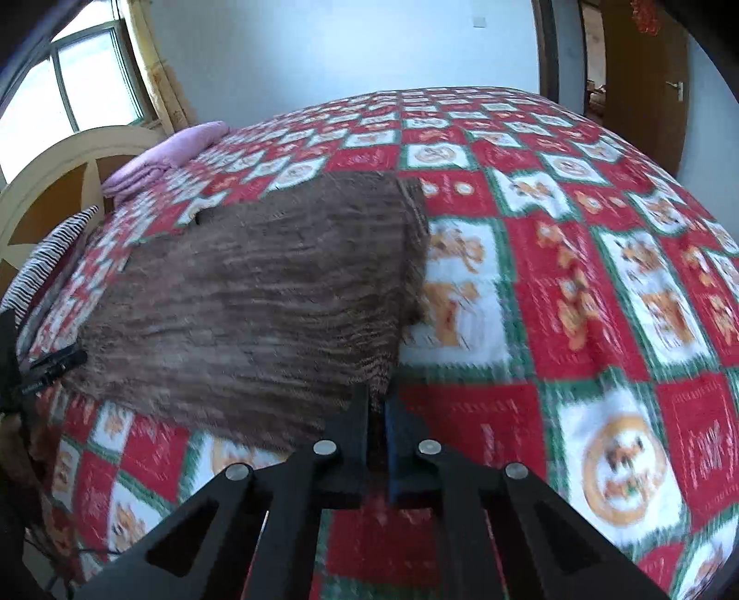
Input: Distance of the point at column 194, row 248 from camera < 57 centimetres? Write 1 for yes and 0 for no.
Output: 1
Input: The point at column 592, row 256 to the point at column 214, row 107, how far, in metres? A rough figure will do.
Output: approximately 1.95 metres
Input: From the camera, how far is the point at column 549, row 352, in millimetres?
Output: approximately 127 millimetres
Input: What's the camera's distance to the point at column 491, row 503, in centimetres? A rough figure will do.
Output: approximately 6 centimetres
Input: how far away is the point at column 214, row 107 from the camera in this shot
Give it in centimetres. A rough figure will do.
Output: approximately 117 centimetres
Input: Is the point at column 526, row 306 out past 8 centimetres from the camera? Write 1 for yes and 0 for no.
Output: 1
